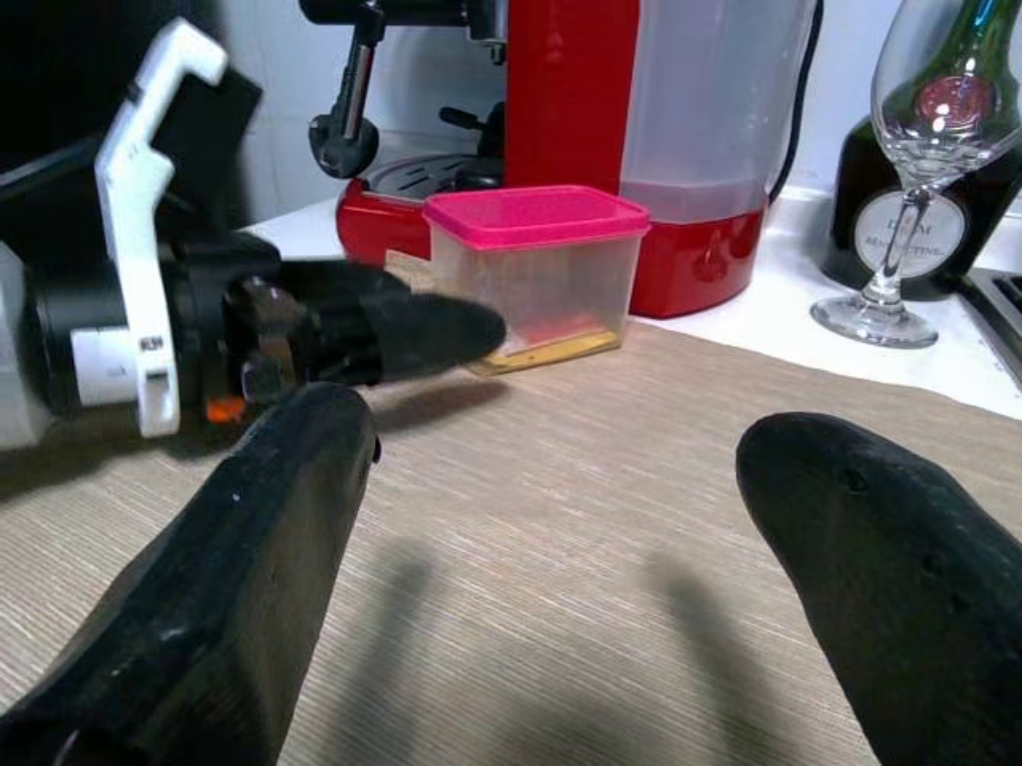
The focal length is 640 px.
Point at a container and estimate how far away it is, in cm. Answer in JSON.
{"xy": [545, 254], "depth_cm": 26.3}
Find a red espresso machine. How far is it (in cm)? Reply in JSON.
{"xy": [655, 102], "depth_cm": 31.4}
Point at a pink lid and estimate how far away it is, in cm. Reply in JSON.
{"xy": [530, 216], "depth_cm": 27.6}
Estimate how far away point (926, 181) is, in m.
0.332
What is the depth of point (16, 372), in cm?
17.5
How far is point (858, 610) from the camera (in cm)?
7.6
